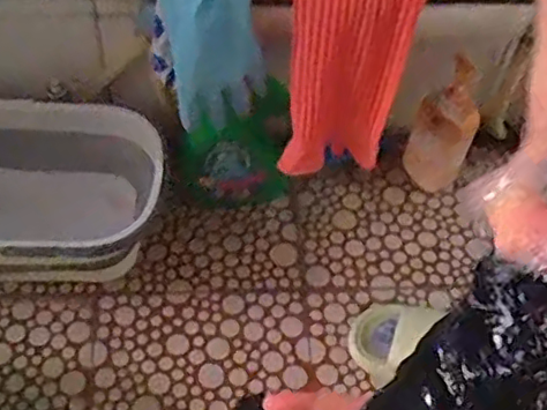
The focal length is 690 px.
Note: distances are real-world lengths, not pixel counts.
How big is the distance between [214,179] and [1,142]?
32.3 centimetres

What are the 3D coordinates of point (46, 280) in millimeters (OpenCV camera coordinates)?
(-338, 111, 1008)

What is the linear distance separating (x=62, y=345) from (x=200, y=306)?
0.20m

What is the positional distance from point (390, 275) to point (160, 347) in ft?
1.20

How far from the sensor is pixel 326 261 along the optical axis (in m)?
1.08

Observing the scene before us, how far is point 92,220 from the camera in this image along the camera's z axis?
1.09 m

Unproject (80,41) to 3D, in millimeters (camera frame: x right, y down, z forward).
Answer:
(-281, -237, 1006)

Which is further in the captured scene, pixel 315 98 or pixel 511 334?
pixel 315 98

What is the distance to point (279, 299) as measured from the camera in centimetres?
103.1

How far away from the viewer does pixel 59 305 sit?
98.5cm

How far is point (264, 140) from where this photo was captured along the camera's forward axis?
110.8cm

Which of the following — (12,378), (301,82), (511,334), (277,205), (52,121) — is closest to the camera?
(511,334)

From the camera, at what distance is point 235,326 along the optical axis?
3.276 ft

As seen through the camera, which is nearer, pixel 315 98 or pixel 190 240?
pixel 315 98

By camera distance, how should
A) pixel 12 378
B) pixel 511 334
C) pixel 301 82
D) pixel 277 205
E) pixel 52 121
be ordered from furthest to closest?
1. pixel 277 205
2. pixel 52 121
3. pixel 12 378
4. pixel 301 82
5. pixel 511 334

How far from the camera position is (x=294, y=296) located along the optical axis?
103.5cm

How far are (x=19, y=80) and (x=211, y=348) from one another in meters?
0.48

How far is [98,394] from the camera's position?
91.5 cm

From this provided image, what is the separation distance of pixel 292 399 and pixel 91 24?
0.60 meters

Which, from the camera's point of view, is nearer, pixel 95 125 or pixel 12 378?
pixel 12 378

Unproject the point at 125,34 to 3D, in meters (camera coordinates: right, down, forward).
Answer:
(-0.215, -0.247, 1.011)

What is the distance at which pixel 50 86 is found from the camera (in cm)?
102.2

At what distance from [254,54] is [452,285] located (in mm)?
486
